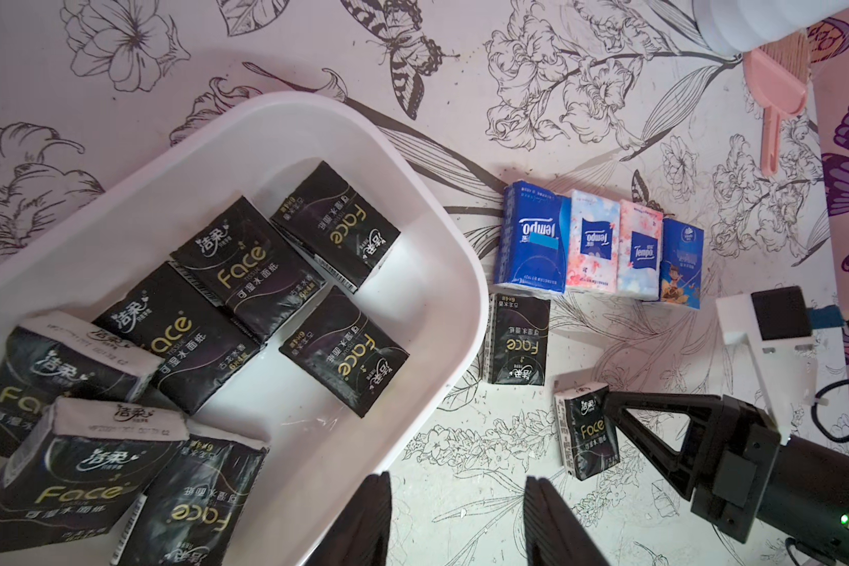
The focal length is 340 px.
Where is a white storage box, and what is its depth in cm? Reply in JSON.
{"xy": [256, 152], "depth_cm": 18.1}
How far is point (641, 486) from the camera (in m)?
0.324
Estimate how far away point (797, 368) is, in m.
0.212
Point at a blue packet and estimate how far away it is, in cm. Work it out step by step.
Position in the image: (532, 261)
Edge pixels: (529, 286), (540, 187)
Size in pixels = sqrt((540 - 529)**2 + (286 - 187)**2) = 100 px
Physical size ~ 7.0 cm
Distance from the camera = focal length * physical size / size in pixels = 340 * 7.0 / 100 = 23.8 cm
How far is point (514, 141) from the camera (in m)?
0.282
